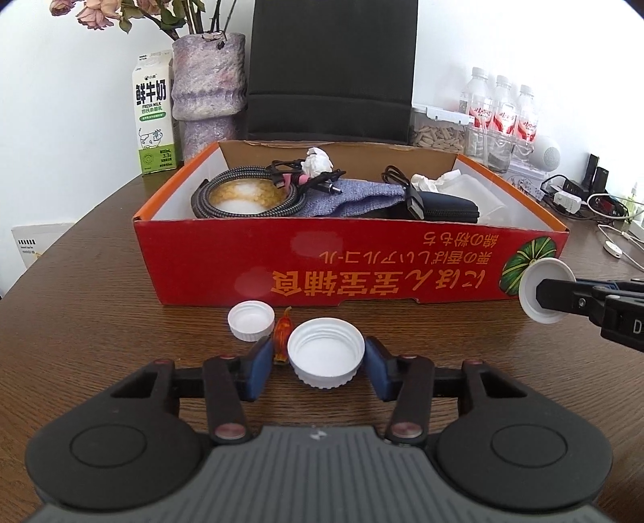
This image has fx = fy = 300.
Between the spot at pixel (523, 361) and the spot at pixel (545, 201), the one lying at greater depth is the spot at pixel (545, 201).
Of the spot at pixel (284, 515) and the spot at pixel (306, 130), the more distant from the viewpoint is the spot at pixel (306, 130).
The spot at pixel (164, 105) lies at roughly 420 mm from the camera.
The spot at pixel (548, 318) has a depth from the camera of 150 mm.
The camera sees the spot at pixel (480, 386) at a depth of 75 mm.
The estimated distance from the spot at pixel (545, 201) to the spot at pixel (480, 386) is 582 mm.
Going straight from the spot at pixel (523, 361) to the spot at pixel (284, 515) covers 200 mm.
